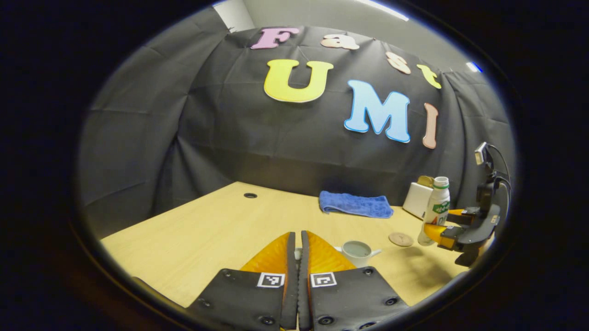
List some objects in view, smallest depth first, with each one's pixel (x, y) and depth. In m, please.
1. white cup: [358, 253], 0.207 m
2. round wooden coaster: [400, 239], 0.313 m
3. blue towel: [378, 207], 0.562 m
4. blue letter: [366, 99], 0.615 m
5. yellow letter: [276, 85], 0.635 m

